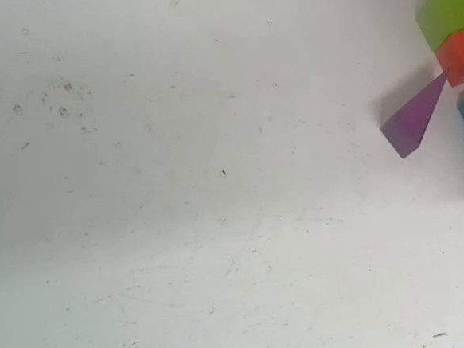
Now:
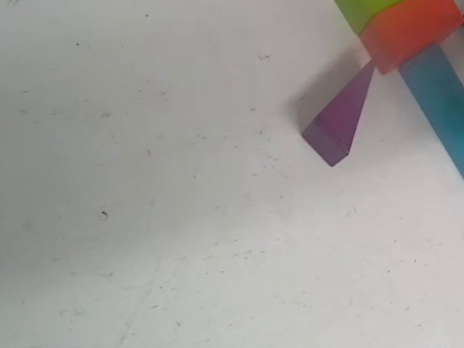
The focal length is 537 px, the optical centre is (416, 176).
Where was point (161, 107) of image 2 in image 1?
[273, 95]
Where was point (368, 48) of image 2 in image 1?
[441, 63]
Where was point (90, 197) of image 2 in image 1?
[215, 158]
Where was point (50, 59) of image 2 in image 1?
[196, 49]
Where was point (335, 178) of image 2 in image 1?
[405, 168]
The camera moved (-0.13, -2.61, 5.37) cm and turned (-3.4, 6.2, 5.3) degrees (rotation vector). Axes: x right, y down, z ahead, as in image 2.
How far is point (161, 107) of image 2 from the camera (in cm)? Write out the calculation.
In image 1: (273, 95)
Lens distortion: small, but non-square pixels can throw off triangulation
Depth: about 28.5 cm
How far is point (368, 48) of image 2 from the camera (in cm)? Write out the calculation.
In image 1: (441, 63)
Lens distortion: small, but non-square pixels can throw off triangulation
Depth: about 34.6 cm
